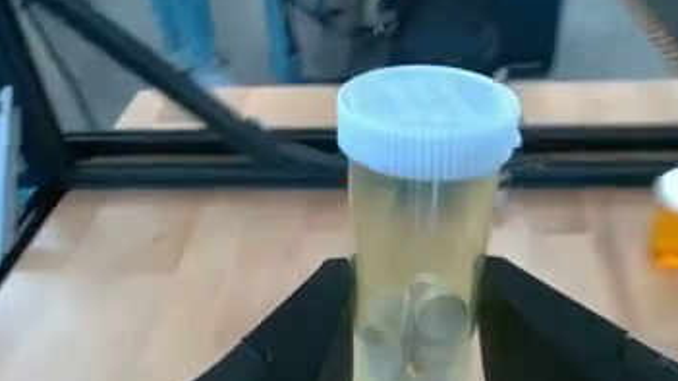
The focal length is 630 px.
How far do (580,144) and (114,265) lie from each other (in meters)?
0.42

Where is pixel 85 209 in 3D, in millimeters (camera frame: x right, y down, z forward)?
(-228, 17, 576)

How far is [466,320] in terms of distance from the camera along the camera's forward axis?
0.11 meters

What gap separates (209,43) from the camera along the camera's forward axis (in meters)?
2.42

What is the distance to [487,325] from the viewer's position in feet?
0.35

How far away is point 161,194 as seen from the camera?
58.7cm

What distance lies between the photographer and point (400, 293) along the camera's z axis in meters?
0.10

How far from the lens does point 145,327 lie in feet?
1.51

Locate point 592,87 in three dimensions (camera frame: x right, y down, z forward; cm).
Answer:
(27.5, -11.1, 66.1)

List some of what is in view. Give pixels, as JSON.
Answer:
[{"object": "pale clear bottle", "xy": [423, 262]}]

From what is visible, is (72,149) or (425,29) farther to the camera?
(72,149)

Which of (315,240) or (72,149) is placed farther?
(72,149)

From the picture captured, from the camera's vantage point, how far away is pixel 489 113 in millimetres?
90

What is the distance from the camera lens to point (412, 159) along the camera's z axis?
88mm

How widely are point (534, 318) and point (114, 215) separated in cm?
53.4

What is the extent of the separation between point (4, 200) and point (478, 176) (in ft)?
1.77

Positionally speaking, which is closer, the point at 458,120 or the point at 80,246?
the point at 458,120

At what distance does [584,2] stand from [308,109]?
8.704 feet
